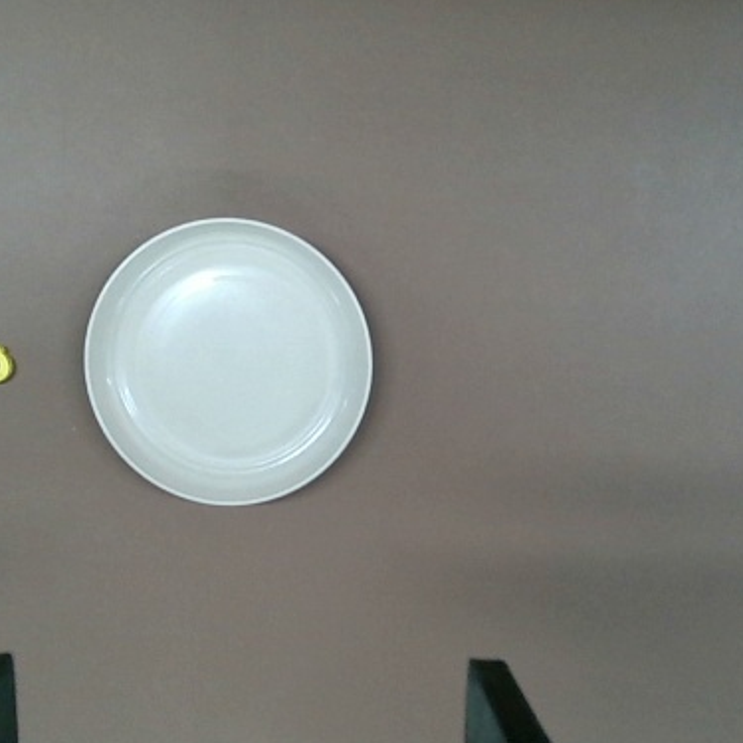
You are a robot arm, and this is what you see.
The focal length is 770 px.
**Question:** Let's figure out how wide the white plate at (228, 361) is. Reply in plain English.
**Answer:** About 198 mm.

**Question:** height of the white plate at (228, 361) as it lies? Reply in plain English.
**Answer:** I'd say 20 mm.

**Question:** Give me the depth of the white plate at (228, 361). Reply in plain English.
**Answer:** I'd say 546 mm.

